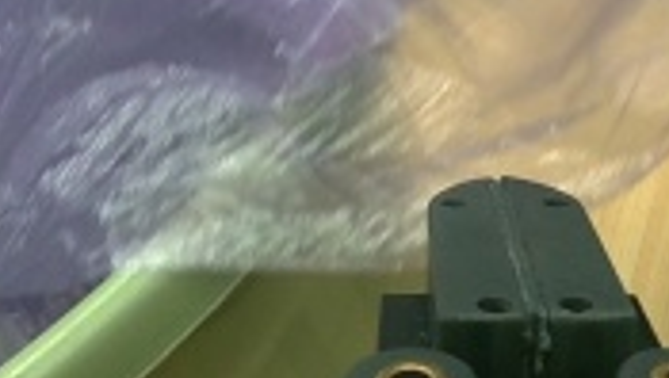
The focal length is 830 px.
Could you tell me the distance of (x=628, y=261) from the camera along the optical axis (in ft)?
1.074

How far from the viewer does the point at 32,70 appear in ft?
0.515

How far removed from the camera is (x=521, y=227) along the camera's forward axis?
0.102 metres

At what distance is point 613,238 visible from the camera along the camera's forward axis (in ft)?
1.112

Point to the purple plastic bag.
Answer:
(196, 28)

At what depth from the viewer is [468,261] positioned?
9.4 centimetres

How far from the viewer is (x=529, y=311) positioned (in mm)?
82

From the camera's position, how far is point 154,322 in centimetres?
12.5

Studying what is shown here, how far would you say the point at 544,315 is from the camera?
8.1cm
